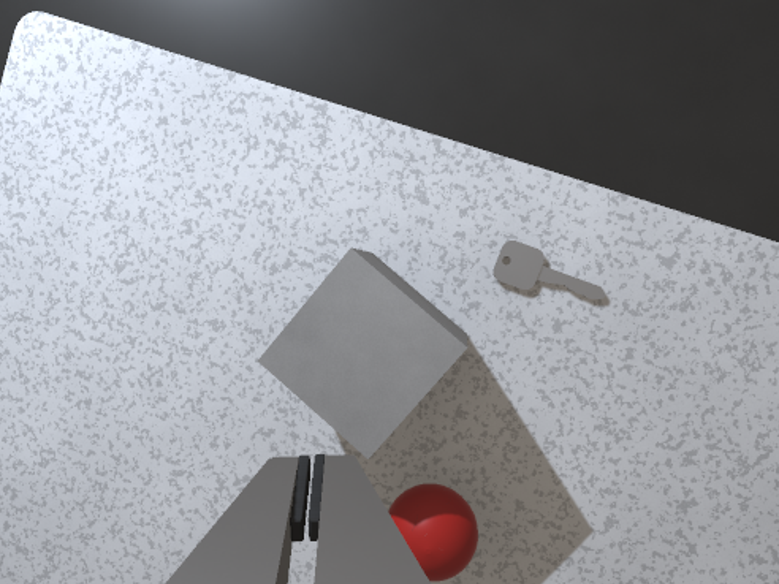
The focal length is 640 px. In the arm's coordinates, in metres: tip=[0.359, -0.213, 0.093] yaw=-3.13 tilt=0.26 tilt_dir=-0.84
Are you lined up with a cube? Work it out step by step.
Cube: pixel (364, 350)
Going straight down, the gripper lands at: (375, 384)
Error right in the image ≈ -0.004 m
Error up in the image ≈ 0.014 m
Image right, in the arm's axes = (cos(yaw), sin(yaw)) = (cos(-3.13), sin(-3.13)) = (-1.000, -0.012)
Image up, in the arm's axes = (-sin(yaw), cos(yaw)) = (0.012, -1.000)
Move = error right × image right + error up × image up = -0.004 × (-1.000, -0.012) + 0.014 × (0.012, -1.000) = (0.004, -0.014) m
Target = tip + move = (0.359, -0.213) + (0.004, -0.014) = (0.363, -0.227) m
Distance to move = √(0.004² + (-0.014)²) = 0.015 m
Lined up (within 0.02 m)? 0.015 < 0.02, so yes
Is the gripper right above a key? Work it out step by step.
Key: pixel (534, 271)
Going straight down, the gripper lands at: (375, 384)
Error right in the image ≈ 0.068 m
Error up in the image ≈ 0.043 m
Image right, in the arm's axes = (cos(yaw), sin(yaw)) = (cos(-3.13), sin(-3.13)) = (-1.000, -0.012)
Image up, in the arm's axes = (-sin(yaw), cos(yaw)) = (0.012, -1.000)
Move = error right × image right + error up × image up = 0.068 × (-1.000, -0.012) + 0.043 × (0.012, -1.000) = (-0.067, -0.044) m
Target = tip + move = (0.359, -0.213) + (-0.067, -0.044) = (0.292, -0.257) m
Distance to move = √((-0.067)² + (-0.044)²) = 0.080 m
Lined up (within 0.02 m)? 0.080 ≥ 0.02, so no
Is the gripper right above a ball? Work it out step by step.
Ball: pixel (436, 529)
Going straight down, the gripper lands at: (375, 384)
Error right in the image ≈ 0.021 m
Error up in the image ≈ -0.065 m
Image right, in the arm's axes = (cos(yaw), sin(yaw)) = (cos(-3.13), sin(-3.13)) = (-1.000, -0.012)
Image up, in the arm's axes = (-sin(yaw), cos(yaw)) = (0.012, -1.000)
Move = error right × image right + error up × image up = 0.021 × (-1.000, -0.012) + (-0.065) × (0.012, -1.000) = (-0.022, 0.065) m
Target = tip + move = (0.359, -0.213) + (-0.022, 0.065) = (0.337, -0.148) m
Distance to move = √((-0.022)² + 0.065²) = 0.069 m
Lined up (within 0.02 m)? 0.069 ≥ 0.02, so no
